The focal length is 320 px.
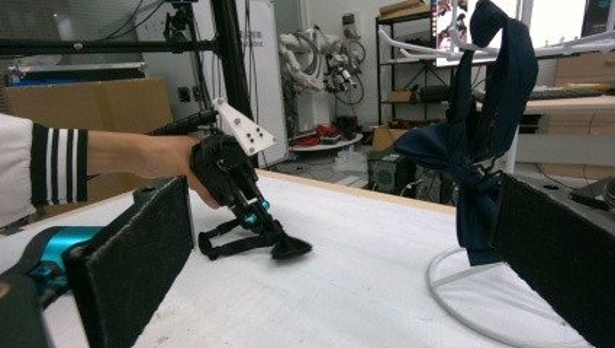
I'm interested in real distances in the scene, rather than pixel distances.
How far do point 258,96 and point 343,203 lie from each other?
2.098 metres

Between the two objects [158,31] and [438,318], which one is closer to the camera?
[438,318]

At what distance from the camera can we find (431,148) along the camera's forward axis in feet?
0.746

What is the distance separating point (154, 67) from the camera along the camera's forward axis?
91.90 inches

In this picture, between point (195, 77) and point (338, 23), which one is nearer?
point (195, 77)

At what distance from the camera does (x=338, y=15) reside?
3.429 metres

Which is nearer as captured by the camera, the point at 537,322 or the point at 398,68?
the point at 537,322

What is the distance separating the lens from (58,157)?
33.2cm

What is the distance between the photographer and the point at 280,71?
2.811 m

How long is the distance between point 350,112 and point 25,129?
3483 millimetres

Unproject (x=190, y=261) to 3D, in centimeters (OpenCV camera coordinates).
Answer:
(-14.0, 10.6, 37.5)

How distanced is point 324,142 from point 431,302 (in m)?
2.852

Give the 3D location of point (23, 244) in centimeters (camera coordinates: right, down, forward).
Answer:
(-41.8, 10.5, 46.1)

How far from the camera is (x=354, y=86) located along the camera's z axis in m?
3.212

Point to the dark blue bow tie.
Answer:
(479, 145)

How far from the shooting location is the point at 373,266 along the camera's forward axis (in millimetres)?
336

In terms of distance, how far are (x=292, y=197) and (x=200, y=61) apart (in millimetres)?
1068

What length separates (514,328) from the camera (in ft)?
0.798
